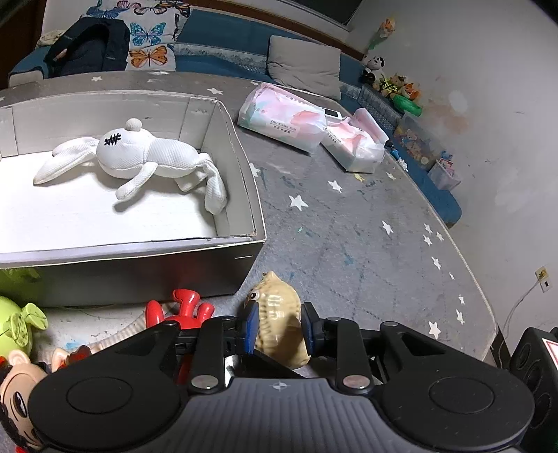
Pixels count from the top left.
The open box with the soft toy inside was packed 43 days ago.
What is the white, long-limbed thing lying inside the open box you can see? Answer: It is a soft plush toy animal.
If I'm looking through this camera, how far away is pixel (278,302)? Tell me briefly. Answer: Approximately 6.4 in.
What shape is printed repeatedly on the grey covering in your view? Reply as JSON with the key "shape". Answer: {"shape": "star"}
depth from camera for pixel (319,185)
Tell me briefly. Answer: 13.7 in or so.
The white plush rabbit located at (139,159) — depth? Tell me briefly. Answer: 7.7 in from the camera.
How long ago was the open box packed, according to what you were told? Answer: 43 days ago
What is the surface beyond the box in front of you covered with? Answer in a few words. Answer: A dark grey mat or cloth
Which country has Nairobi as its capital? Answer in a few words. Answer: Kenya
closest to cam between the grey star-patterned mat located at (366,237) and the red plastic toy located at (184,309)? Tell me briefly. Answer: The red plastic toy is in front.
